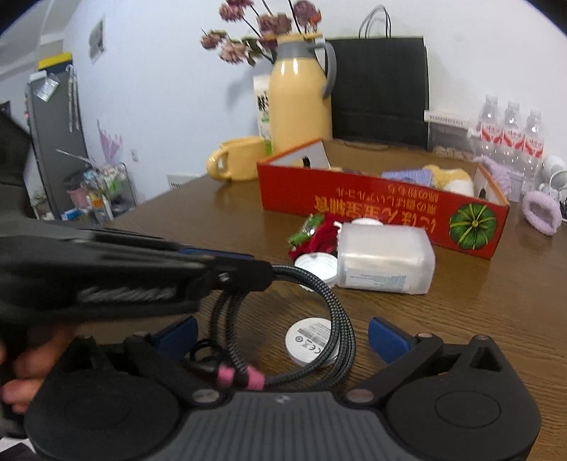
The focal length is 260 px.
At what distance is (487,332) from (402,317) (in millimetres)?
82

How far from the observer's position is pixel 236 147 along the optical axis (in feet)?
1.576

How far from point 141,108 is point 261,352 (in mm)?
1541

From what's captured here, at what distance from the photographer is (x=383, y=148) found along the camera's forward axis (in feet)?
1.465

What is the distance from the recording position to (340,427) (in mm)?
45

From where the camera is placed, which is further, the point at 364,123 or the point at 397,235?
the point at 364,123

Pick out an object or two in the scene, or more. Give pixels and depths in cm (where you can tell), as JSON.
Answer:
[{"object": "white round puck", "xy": [310, 340], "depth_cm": 17.4}, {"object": "shelf", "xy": [99, 191], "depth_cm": 145.5}, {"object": "cable", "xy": [340, 319]}]

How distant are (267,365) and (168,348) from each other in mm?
91

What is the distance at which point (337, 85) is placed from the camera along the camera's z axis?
1.764ft

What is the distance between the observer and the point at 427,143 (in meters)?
0.484

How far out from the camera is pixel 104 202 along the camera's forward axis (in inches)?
58.18

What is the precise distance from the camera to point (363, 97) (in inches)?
20.49

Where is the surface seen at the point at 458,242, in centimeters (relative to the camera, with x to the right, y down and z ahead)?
(20.2, -1.6, 25.7)

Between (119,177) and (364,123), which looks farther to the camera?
(119,177)

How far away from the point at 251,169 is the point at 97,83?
195.6 centimetres

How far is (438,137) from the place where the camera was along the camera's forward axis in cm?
45.3

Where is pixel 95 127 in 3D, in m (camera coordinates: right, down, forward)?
(-1.603, -1.094, 1.608)

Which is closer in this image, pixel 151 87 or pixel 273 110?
pixel 273 110
